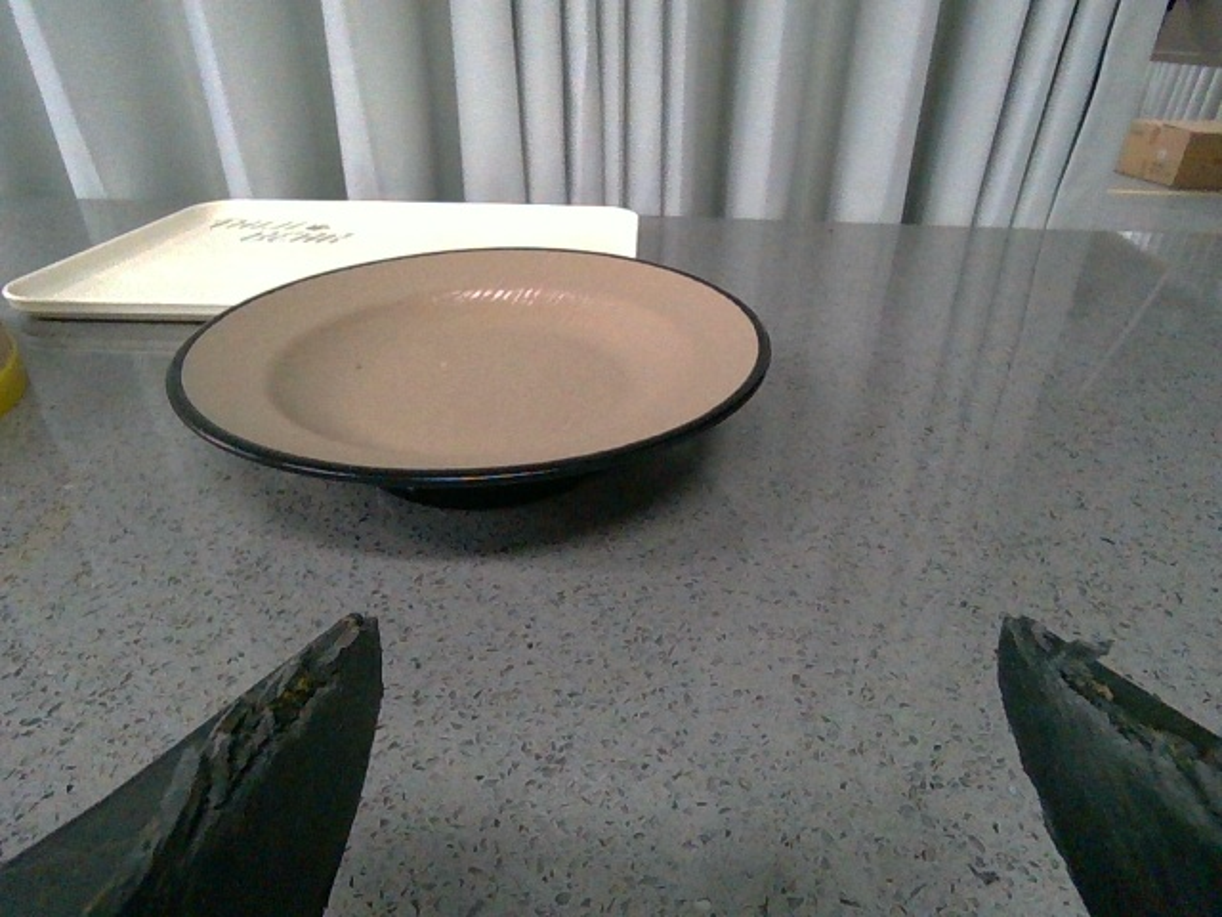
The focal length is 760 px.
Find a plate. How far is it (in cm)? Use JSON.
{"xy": [451, 377], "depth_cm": 34.1}
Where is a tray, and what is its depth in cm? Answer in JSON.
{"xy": [197, 262], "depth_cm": 54.5}
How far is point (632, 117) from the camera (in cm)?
65.7
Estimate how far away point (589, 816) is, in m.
0.173
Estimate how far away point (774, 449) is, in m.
0.323
